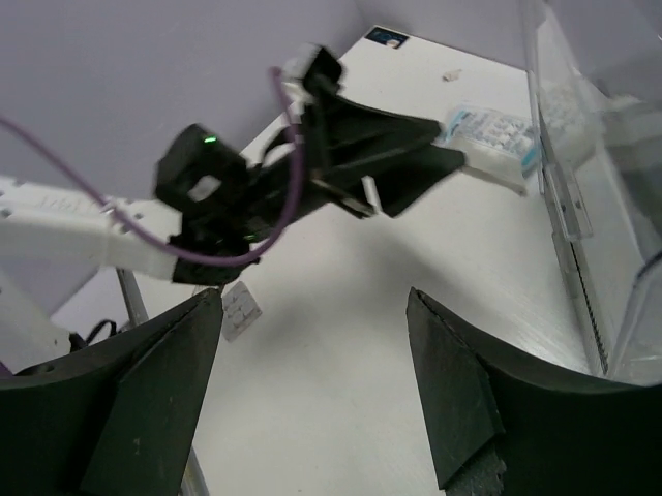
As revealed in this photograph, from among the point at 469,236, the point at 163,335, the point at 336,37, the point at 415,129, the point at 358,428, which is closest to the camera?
the point at 163,335

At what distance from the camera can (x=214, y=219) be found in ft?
1.185

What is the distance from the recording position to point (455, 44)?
0.672 m

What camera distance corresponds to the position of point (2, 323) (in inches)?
16.68

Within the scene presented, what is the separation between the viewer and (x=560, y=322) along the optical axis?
0.406m

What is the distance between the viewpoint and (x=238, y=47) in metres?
0.746

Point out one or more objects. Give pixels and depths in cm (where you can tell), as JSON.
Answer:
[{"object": "white-and-blue packet", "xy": [487, 142], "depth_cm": 50.0}, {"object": "box", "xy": [584, 197]}]

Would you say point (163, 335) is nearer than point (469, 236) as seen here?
Yes

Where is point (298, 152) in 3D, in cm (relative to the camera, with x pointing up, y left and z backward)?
(7.8, 2.5, -31.1)

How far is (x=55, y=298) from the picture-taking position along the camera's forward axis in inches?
32.83

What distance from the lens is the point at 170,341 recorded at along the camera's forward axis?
0.102m

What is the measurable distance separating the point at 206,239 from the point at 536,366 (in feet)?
1.091

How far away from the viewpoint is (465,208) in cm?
52.1

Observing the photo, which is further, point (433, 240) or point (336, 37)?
point (336, 37)

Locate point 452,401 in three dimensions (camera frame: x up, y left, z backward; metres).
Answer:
(-0.035, -0.029, -0.097)

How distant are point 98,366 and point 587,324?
1.400 ft

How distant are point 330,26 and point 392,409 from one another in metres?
0.738

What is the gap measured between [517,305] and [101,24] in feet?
2.362
